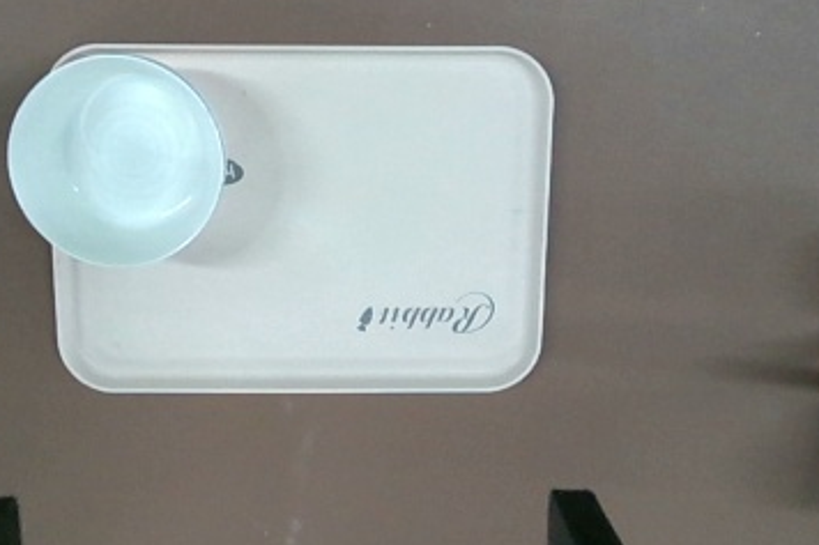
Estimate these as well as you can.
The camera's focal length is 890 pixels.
Do you need to move left to be aligned with the tray at (x=387, y=201)?
A) No B) Yes
=> A) No
How much lateral travel brings the tool tip in line with the bowl at (x=111, y=162)?
A) left 0.130 metres B) right 0.130 metres
=> A) left 0.130 metres
What is the remaining forward travel for the fingers to reach the bowl at (x=111, y=162)?
A) 0.371 metres B) 0.650 metres
=> A) 0.371 metres
Estimate how far from the lens the tray at (x=387, y=201) is.
A) 0.066 metres B) 0.135 metres C) 0.274 metres D) 0.557 metres
=> D) 0.557 metres
Up or down, and how much, to bring the fingers in line with the bowl at (x=111, y=162) in the wrist camera picture?
A) up 0.037 metres B) down 0.037 metres
=> A) up 0.037 metres
